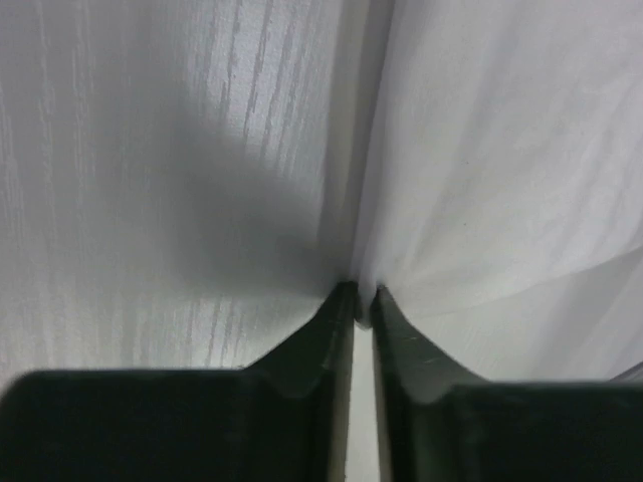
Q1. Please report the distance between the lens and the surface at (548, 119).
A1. The depth is 15.0 cm.

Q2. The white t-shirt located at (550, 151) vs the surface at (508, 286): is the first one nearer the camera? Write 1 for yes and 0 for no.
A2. 1

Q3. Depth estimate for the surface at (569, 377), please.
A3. It's 37.0 cm away.

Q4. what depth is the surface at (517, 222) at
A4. It's about 17.7 cm away.

